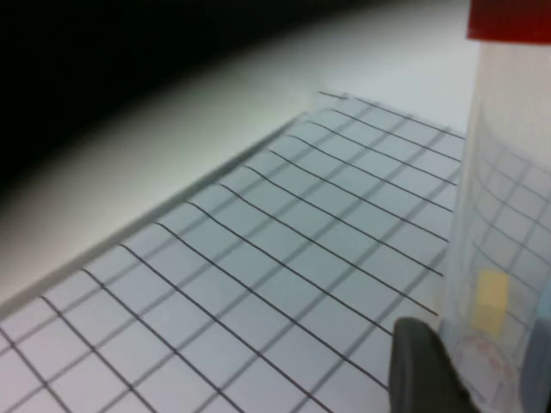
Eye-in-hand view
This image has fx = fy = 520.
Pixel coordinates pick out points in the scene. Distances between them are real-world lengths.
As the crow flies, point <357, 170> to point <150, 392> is 12.6 inches.
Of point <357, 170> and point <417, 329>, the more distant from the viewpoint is point <357, 170>.
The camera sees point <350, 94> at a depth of 27.8 inches.
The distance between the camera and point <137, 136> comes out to 25.5 inches.
